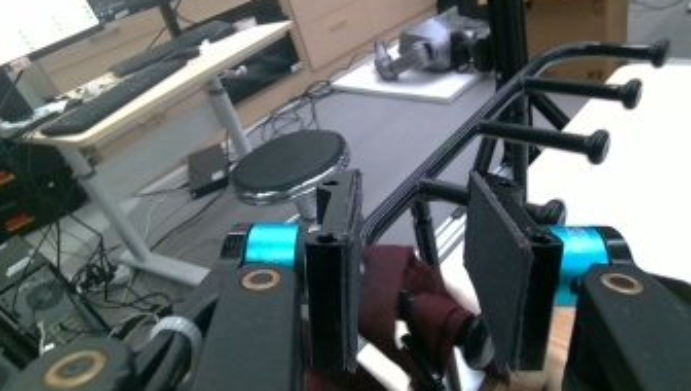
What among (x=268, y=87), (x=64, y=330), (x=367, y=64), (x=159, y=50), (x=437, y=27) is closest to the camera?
(x=64, y=330)

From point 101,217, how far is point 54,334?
3.181 ft

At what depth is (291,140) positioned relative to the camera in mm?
1249

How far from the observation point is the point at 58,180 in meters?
2.223

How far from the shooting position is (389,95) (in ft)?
7.748

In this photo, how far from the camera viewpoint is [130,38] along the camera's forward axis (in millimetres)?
2042

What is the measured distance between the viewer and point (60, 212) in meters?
2.273

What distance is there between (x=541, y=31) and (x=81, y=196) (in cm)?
232.4

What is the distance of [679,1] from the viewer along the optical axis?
2.303 m

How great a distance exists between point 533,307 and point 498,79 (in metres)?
1.428

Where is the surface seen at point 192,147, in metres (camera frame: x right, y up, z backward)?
(-0.586, 0.187, -1.754)

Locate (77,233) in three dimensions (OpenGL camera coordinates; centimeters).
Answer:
(-119.5, -16.9, -206.2)

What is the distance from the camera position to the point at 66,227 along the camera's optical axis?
2.150 meters

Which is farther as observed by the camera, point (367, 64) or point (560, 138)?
point (367, 64)

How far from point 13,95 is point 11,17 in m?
0.218

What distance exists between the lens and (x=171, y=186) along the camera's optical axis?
87.01 inches

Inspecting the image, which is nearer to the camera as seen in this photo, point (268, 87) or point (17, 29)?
point (17, 29)
